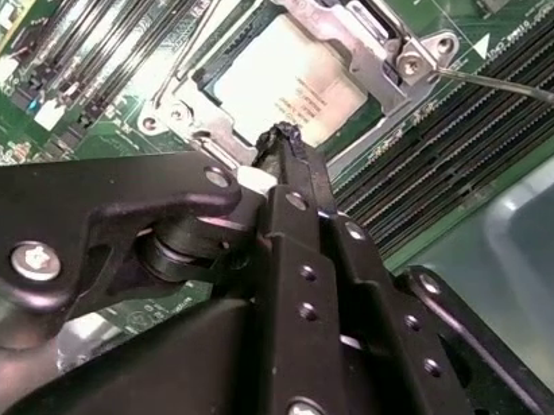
**Question:** Does the camera see the spot at <380, 27> at a greater distance than the spot at <19, 352>?
**Answer:** Yep.

**Question:** How far from the camera would you say the spot at <538, 80> is, in cm?
**Answer:** Looks like 19.1 cm.

**Question:** Calculate the distance from the spot at <352, 173> to the spot at <194, 344>. Measure in cm.
**Answer:** About 14.3 cm, straight-line.

**Question:** Is it the case that the spot at <287, 206> lies farther from the camera than the spot at <352, 173>?
**Answer:** Nope.

**Question:** Distance of the spot at <194, 344> from the lens, in cm?
**Answer:** About 7.8 cm from the camera.

